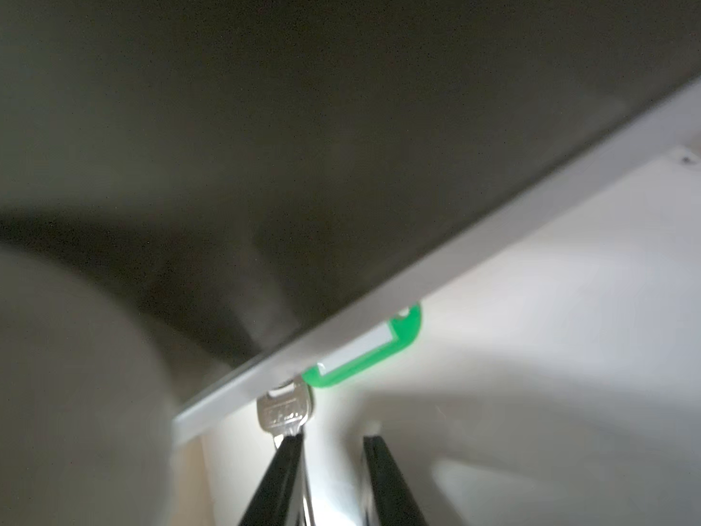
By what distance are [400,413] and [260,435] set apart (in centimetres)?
6.4

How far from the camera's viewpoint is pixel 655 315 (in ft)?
0.290

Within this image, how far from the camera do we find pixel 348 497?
11.3 cm

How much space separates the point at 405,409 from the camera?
11.2cm

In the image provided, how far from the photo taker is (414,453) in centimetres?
10.8

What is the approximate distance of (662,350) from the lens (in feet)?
0.284

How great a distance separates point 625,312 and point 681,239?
2.3 cm

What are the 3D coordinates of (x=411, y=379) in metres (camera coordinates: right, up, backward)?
(0.021, -0.038, -0.113)

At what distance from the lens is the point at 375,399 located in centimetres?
11.6

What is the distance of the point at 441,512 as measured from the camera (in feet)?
0.337

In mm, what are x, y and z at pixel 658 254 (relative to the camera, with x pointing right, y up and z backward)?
(84, 2, -91)

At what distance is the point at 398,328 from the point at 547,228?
56 millimetres

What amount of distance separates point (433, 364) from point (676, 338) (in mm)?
63

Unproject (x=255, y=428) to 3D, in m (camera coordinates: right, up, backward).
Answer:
(-0.041, -0.066, -0.136)

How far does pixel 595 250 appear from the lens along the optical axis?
0.097 metres

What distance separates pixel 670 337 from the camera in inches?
3.39

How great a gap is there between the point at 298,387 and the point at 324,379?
1.1cm
